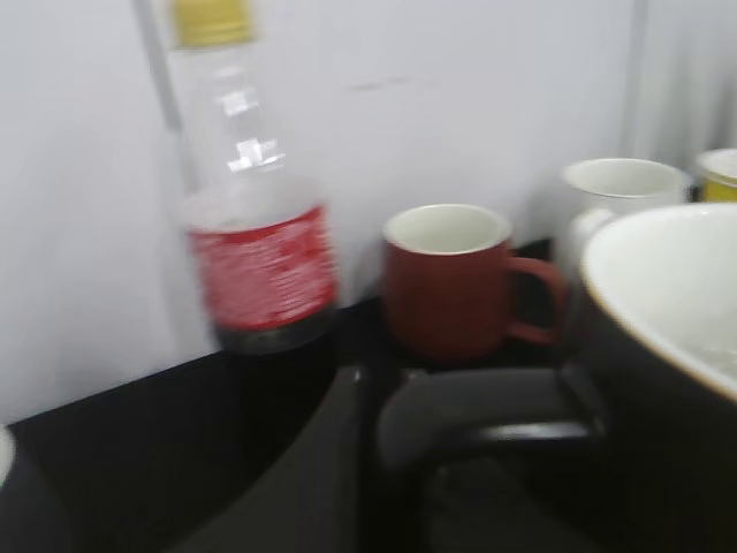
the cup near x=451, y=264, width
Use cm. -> I'd say 11.2 cm.
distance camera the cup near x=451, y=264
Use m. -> Depth: 0.351 m.
